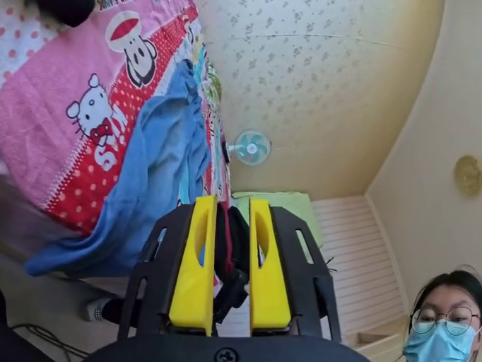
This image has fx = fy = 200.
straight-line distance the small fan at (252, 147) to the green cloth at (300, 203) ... 128 cm.
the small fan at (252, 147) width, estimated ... 34 cm.
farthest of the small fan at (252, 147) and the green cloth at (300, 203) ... The green cloth.
